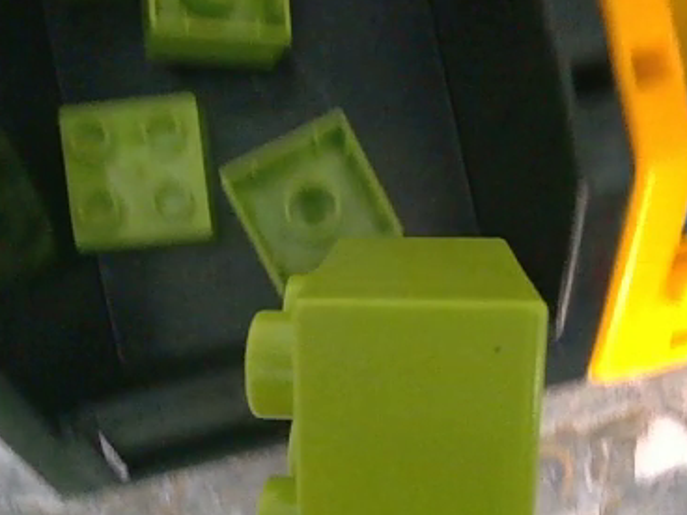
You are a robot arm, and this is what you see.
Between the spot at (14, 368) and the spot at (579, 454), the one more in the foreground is the spot at (14, 368).
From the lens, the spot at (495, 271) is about 6.3 centimeters away.
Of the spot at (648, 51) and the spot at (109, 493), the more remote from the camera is the spot at (109, 493).
